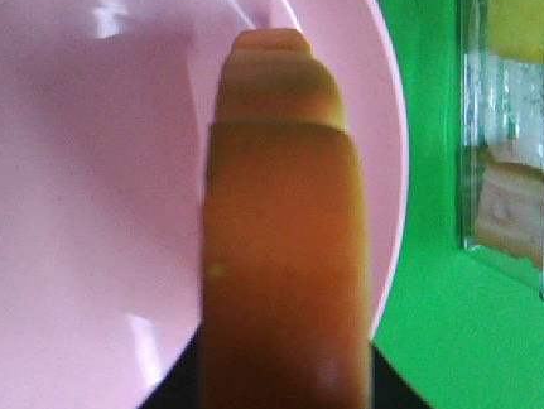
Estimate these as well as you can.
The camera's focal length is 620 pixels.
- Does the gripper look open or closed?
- It looks closed
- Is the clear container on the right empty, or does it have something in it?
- It has something in it
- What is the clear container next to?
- A pink plate or dish
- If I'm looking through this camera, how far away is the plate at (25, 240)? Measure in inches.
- About 6.5 inches.
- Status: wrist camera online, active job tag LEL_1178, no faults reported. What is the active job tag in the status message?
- LEL_1178
